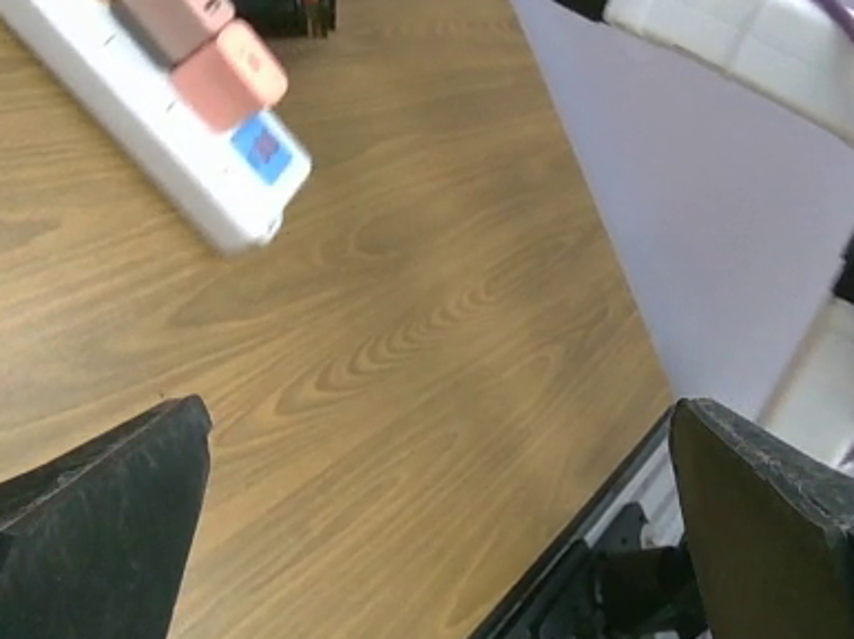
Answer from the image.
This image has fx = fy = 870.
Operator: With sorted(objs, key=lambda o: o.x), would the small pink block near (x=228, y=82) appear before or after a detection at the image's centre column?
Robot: before
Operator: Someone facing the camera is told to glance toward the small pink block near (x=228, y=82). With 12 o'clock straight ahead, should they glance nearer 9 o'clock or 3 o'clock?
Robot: 3 o'clock
